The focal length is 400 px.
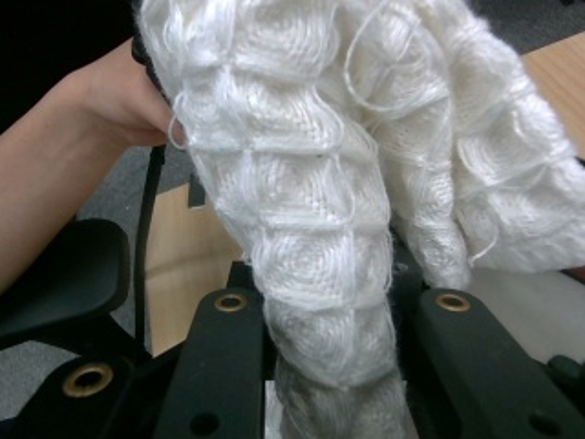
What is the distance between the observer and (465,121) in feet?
0.27

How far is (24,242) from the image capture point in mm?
283

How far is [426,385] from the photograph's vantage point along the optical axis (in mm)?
70

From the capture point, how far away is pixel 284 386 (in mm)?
76

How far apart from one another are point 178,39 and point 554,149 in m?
0.07

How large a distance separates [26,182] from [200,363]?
0.864 feet

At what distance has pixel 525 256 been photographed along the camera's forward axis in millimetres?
85

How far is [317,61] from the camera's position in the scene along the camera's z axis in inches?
2.57

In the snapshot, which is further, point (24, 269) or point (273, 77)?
point (24, 269)

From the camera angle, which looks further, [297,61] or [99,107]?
[99,107]

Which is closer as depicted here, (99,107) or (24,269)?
(99,107)

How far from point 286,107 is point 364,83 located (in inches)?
0.69

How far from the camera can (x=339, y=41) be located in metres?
0.07

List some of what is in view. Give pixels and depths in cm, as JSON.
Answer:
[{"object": "bunched white knitted cloth", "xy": [339, 183], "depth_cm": 6.8}]

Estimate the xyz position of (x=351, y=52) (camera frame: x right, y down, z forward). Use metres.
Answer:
(0.010, -0.029, 0.069)

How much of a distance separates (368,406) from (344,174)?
0.04 meters

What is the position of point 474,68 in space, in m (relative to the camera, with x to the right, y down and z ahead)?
(0.037, -0.030, 0.080)

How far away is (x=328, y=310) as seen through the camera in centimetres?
6.9
